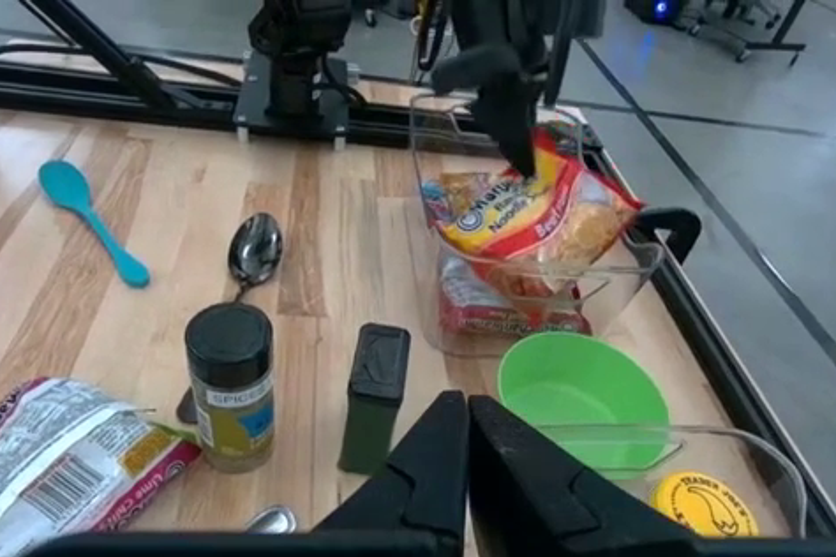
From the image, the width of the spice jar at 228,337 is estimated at 4cm.
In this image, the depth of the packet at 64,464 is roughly 30cm.
